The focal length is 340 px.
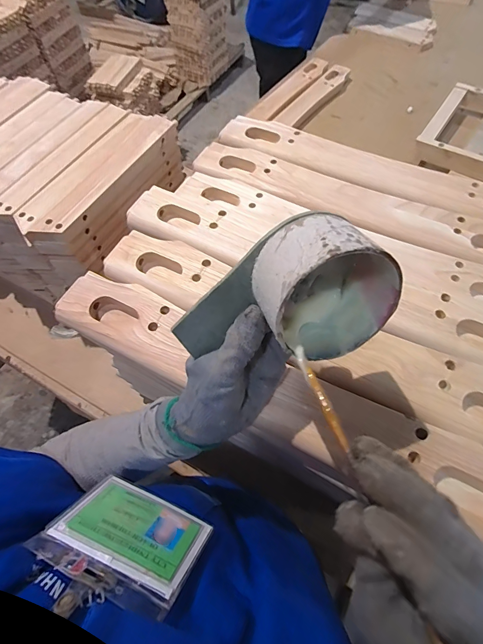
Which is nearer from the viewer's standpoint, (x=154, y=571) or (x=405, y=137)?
(x=154, y=571)

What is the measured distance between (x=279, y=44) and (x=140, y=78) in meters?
0.778

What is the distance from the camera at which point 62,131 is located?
1.847ft

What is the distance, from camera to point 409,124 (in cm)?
92.6

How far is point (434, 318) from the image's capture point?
1.140ft

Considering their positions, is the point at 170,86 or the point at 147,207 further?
the point at 170,86

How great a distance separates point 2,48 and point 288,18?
1103mm

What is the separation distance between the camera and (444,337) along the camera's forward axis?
0.338 metres

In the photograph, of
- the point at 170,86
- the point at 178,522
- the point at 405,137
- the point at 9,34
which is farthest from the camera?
the point at 170,86

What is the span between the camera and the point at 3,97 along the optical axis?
0.614 meters

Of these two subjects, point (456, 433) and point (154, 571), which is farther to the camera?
point (456, 433)

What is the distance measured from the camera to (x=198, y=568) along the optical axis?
24.1cm

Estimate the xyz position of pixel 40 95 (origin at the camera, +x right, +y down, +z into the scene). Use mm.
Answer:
(-364, -412, 616)

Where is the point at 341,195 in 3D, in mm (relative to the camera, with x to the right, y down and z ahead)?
(139, -176, 472)

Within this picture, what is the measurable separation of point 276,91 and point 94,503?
45.09 inches

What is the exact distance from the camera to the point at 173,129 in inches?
22.21

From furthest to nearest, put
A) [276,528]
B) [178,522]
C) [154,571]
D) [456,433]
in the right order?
1. [276,528]
2. [456,433]
3. [178,522]
4. [154,571]

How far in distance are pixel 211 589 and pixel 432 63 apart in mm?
1486

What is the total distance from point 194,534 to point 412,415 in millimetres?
208

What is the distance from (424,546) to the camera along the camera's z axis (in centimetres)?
13.2

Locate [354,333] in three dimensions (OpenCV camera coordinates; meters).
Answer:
(0.078, 0.008, 0.233)

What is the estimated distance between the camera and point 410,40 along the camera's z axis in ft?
3.686

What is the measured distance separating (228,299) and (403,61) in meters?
1.321
